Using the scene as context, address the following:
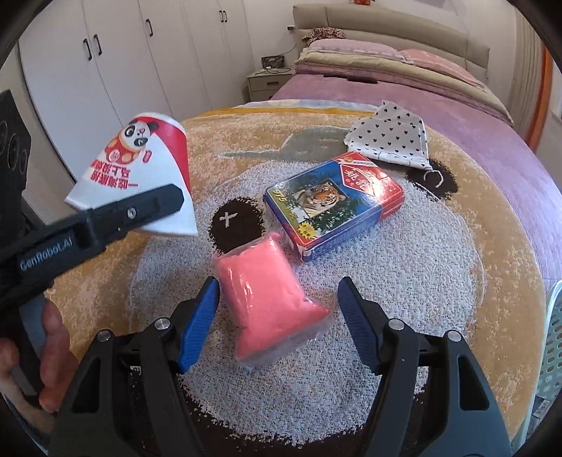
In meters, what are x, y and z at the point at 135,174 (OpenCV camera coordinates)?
(-0.086, -0.032, 0.105)

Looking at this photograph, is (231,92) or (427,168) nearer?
(427,168)

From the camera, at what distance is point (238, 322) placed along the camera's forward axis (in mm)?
104

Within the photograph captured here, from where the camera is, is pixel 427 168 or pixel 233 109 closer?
pixel 427 168

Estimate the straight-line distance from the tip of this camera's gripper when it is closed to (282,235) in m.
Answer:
0.036

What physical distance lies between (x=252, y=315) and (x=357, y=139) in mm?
180

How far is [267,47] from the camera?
5.260 ft

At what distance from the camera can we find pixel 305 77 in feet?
3.489

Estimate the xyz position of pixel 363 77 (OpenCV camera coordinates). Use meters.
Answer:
(0.502, -0.922, 1.015)

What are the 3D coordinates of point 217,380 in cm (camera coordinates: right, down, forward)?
(-3.5, 8.5, 9.6)

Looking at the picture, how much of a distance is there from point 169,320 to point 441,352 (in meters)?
0.108

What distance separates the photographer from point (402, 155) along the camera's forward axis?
171 mm

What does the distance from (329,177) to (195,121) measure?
0.254 meters

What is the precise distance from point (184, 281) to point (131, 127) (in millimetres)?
109

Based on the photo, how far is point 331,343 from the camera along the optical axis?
0.102 meters

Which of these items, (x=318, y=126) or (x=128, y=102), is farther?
(x=128, y=102)

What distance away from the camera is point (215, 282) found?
0.361 ft

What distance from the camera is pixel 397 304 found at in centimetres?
10.7

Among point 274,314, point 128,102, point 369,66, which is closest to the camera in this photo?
point 274,314

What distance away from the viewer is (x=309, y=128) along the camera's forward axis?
222 mm

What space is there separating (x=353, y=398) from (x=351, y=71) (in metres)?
1.463

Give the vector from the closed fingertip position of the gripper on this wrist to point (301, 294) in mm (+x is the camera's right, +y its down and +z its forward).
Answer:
(9, -3, -23)

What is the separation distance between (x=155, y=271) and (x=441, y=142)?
12.37 inches

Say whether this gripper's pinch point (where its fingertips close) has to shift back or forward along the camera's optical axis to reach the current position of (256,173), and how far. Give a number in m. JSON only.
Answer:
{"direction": "forward", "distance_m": 0.060}

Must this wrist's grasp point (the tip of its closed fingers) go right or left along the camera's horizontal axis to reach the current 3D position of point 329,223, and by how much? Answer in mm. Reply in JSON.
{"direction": "right", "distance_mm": 28}

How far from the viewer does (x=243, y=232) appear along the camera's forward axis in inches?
6.05

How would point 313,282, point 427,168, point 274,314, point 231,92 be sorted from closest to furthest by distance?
point 274,314 < point 313,282 < point 427,168 < point 231,92
